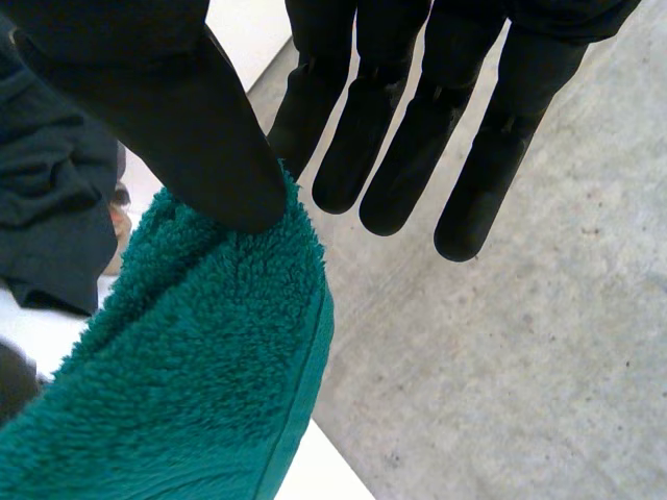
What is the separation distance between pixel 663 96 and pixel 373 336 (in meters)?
0.59

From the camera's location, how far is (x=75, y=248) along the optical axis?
549 mm

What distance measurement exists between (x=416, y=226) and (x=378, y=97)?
25.09 inches

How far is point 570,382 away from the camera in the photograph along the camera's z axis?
61.6 centimetres

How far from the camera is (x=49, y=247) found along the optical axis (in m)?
0.53

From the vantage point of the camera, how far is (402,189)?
0.424 ft

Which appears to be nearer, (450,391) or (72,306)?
(72,306)

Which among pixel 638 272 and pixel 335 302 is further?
pixel 335 302

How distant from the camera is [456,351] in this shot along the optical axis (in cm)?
69.2

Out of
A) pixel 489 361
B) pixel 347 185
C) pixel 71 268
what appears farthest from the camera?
pixel 489 361

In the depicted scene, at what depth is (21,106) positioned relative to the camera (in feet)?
1.67

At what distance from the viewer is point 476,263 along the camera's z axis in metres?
0.70

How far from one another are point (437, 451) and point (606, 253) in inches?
16.35

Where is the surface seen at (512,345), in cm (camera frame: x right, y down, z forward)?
(29.4, 15.9, 65.8)

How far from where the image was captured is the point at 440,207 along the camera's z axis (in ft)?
2.43

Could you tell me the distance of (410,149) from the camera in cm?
12.8

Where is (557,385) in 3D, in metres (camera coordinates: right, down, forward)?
(0.348, 0.214, 0.624)

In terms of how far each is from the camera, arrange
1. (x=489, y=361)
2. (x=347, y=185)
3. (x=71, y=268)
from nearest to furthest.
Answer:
(x=347, y=185), (x=71, y=268), (x=489, y=361)

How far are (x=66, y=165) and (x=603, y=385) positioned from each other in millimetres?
819

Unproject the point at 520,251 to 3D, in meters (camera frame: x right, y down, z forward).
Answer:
(0.312, 0.008, 0.670)

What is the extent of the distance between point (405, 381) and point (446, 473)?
156 mm

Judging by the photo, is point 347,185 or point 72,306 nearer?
point 347,185

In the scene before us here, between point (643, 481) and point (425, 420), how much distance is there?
0.30 metres
